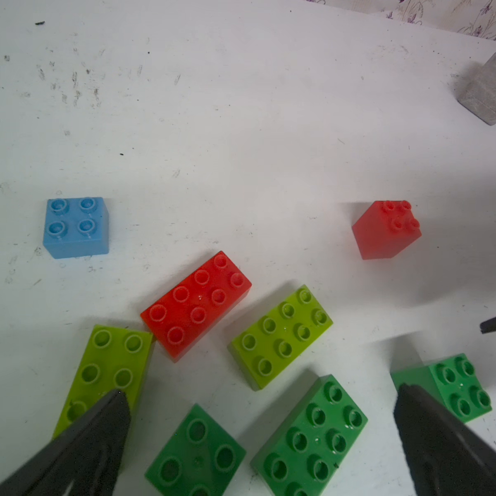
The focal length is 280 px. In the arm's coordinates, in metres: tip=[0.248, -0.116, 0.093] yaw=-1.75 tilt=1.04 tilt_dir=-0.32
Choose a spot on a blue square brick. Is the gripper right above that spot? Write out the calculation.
Blue square brick: pixel (76, 227)
Going straight down, the gripper lands at: (233, 412)
Offset right in the image: about -0.108 m
Offset up in the image: about 0.091 m
Image right, in the arm's axes = (cos(yaw), sin(yaw)) = (cos(-1.75), sin(-1.75)) = (-0.178, -0.984)
Image up, in the arm's axes = (-sin(yaw), cos(yaw)) = (0.984, -0.178)
Move = offset right * image right + offset up * image up = -0.108 * (-0.178, -0.984) + 0.091 * (0.984, -0.178) = (0.109, 0.090) m
Goal = tip + move = (0.248, -0.116) + (0.109, 0.090) = (0.357, -0.026) m
Length of the move = sqrt(0.109^2 + 0.090^2) = 0.141 m
Lined up (within 0.02 m)? 0.141 >= 0.02, so no
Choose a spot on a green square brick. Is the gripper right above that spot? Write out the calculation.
Green square brick: pixel (196, 451)
Going straight down, the gripper lands at: (233, 412)
Offset right in the image: about -0.020 m
Offset up in the image: about -0.016 m
Image right, in the arm's axes = (cos(yaw), sin(yaw)) = (cos(-1.75), sin(-1.75)) = (-0.178, -0.984)
Image up, in the arm's axes = (-sin(yaw), cos(yaw)) = (0.984, -0.178)
Move = offset right * image right + offset up * image up = -0.020 * (-0.178, -0.984) + (-0.016) * (0.984, -0.178) = (-0.012, 0.023) m
Goal = tip + move = (0.248, -0.116) + (-0.012, 0.023) = (0.236, -0.093) m
Length of the move = sqrt((-0.012)^2 + 0.023^2) = 0.026 m
Lined up (within 0.02 m)? 0.026 >= 0.02, so no
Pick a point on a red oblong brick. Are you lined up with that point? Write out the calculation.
Red oblong brick: pixel (196, 305)
Going straight down, the gripper lands at: (233, 412)
Offset right in the image: about -0.029 m
Offset up in the image: about 0.053 m
Image right, in the arm's axes = (cos(yaw), sin(yaw)) = (cos(-1.75), sin(-1.75)) = (-0.178, -0.984)
Image up, in the arm's axes = (-sin(yaw), cos(yaw)) = (0.984, -0.178)
Move = offset right * image right + offset up * image up = -0.029 * (-0.178, -0.984) + 0.053 * (0.984, -0.178) = (0.057, 0.019) m
Goal = tip + move = (0.248, -0.116) + (0.057, 0.019) = (0.305, -0.097) m
Length of the move = sqrt(0.057^2 + 0.019^2) = 0.060 m
Lined up (within 0.02 m)? 0.060 >= 0.02, so no
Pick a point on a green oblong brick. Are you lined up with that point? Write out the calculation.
Green oblong brick: pixel (310, 433)
Going straight down, the gripper lands at: (233, 412)
Offset right in the image: about 0.041 m
Offset up in the image: about -0.010 m
Image right, in the arm's axes = (cos(yaw), sin(yaw)) = (cos(-1.75), sin(-1.75)) = (-0.178, -0.984)
Image up, in the arm's axes = (-sin(yaw), cos(yaw)) = (0.984, -0.178)
Move = offset right * image right + offset up * image up = 0.041 * (-0.178, -0.984) + (-0.010) * (0.984, -0.178) = (-0.017, -0.039) m
Goal = tip + move = (0.248, -0.116) + (-0.017, -0.039) = (0.231, -0.155) m
Length of the move = sqrt((-0.017)^2 + (-0.039)^2) = 0.043 m
Lined up (within 0.02 m)? 0.043 >= 0.02, so no
